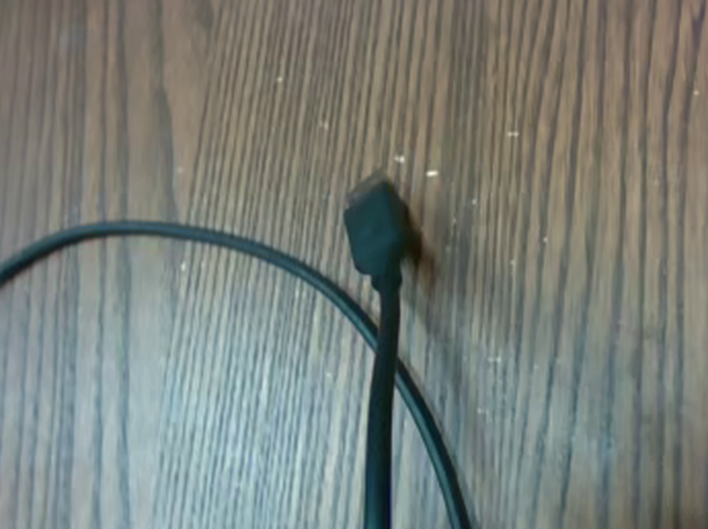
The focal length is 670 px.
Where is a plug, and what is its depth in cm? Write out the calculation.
Pixel: (376, 218)
Edge pixels: (350, 238), (410, 223)
Span in pixels = sqrt((410 - 350)^2 + (238 - 223)^2) = 62 px
Real span: about 1.6 cm
Distance from the camera = focal length * real span / span in pixels = 670 * 1.6 / 62 = 17.3 cm
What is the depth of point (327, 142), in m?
0.19
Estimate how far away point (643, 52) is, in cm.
16.4
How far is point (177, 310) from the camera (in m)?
0.20
